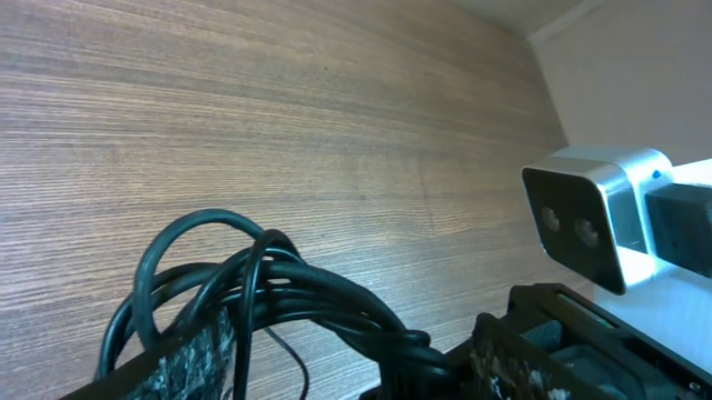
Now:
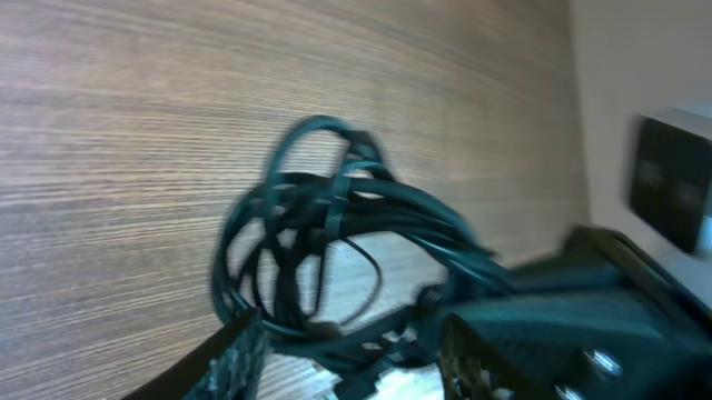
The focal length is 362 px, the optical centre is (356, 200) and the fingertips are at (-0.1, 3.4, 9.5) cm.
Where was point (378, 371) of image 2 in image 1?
out of view
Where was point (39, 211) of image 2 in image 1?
[21, 316]
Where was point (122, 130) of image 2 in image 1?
[103, 231]
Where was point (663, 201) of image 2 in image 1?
[573, 243]
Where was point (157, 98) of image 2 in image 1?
[135, 198]
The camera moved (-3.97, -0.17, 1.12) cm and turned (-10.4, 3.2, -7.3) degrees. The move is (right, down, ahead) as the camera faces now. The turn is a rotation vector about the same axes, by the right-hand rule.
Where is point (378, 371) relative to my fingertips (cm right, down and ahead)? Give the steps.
Match in image 1: out of view, so can't triangulate
Depth by eye ≈ 14.1 cm
Right of the camera = (x − centre x) × depth ÷ focal length = (378 − 356) × 14.1 ÷ 362 = 0.9 cm
Down from the camera = (y − centre y) × depth ÷ focal length = (371 − 200) × 14.1 ÷ 362 = 6.7 cm
Offset = (right, down, depth) − fingertips = (0.9, 6.7, 14.1) − (-0.1, 3.4, 9.5) = (1.0, 3.3, 4.6) cm
Would closing now pinch that exact spot? no
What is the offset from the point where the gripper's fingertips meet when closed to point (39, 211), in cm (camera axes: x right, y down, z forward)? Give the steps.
Match in image 1: (21, 316)
Lens distortion: small
Without the rotation = (21, 316) rotated by (10.4, -3.2, 7.3) degrees = (-16, 206)
Disparity in x = -16 − 39 = -55 px
Pixels from centre = -16 − 356 = -372 px
Depth = (focal length × move right − pixels from centre × move ahead) ÷ disparity = (362 × (-3.97) − (-372) × 1.12) ÷ (-55) = (-1437.14 − (-416.64)) ÷ (-55) = -1020.5 ÷ (-55) = 18.6 cm
Right of the camera ≈ -16.6 cm
Down from the camera ≈ 0.6 cm
Offset = (right, down, depth) − fingertips = (-16.6, 0.6, 18.6) − (-0.1, 3.4, 9.5) = (-16.5, -2.8, 9.1) cm
Would closing now pinch that exact spot? no
